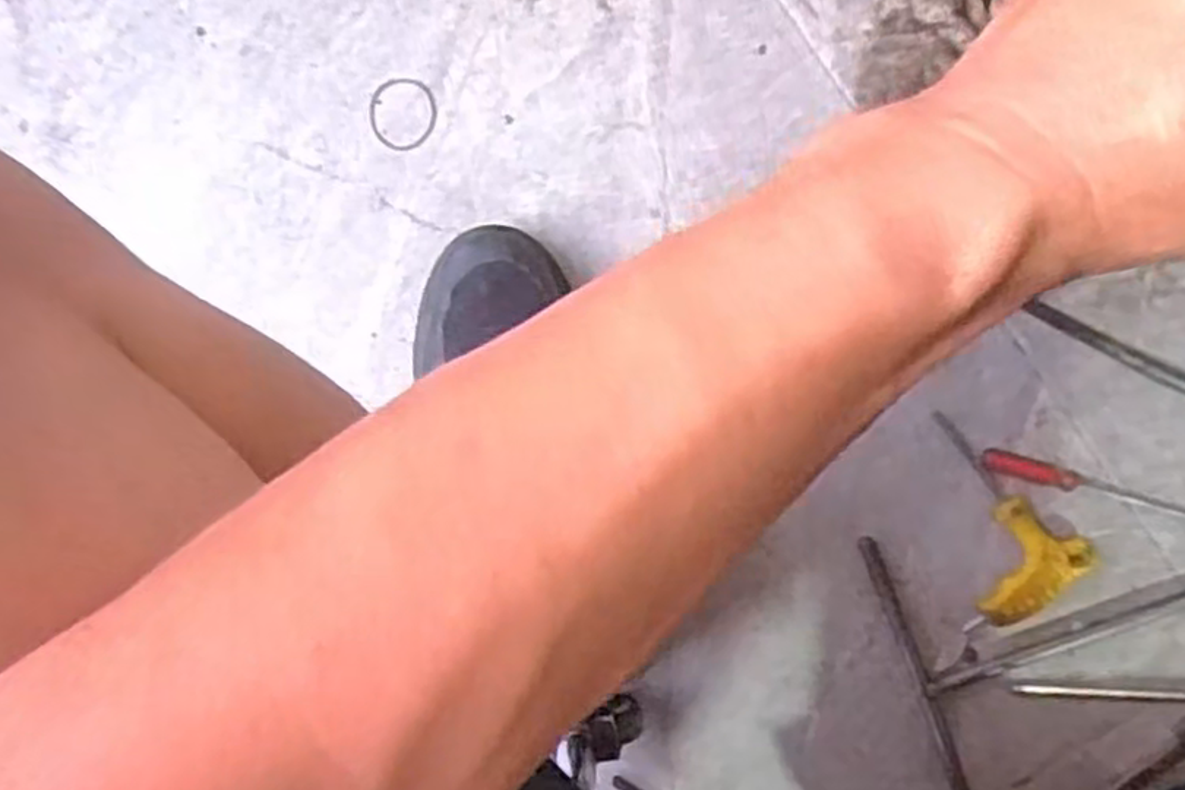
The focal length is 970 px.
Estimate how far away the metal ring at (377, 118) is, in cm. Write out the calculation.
Edge pixels: (403, 77), (403, 152)
Physical size ≈ 4.8 cm
Apparent size = 152 − 77 = 75 px
Distance = focal length × physical size / apparent size = 970 × 4.8 / 75 = 62.1 cm
